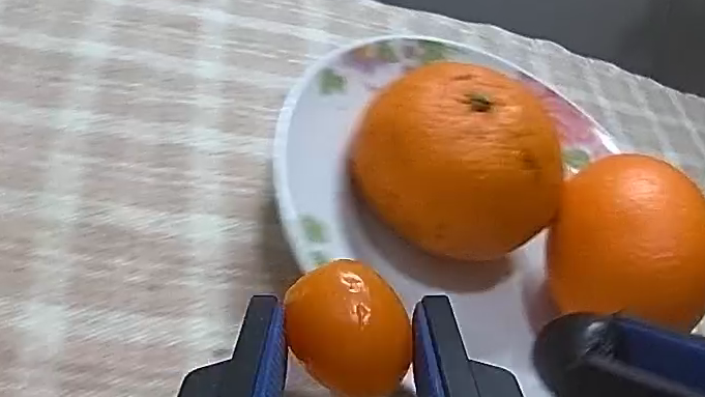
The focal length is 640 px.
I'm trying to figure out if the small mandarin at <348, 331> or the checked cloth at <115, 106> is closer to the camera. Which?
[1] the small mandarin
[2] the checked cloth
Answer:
[1] the small mandarin
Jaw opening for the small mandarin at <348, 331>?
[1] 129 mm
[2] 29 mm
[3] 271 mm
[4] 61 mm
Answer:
[2] 29 mm
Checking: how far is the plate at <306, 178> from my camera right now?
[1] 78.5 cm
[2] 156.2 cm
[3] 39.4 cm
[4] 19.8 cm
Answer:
[4] 19.8 cm
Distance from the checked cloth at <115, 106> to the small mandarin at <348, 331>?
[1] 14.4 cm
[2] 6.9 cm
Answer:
[1] 14.4 cm
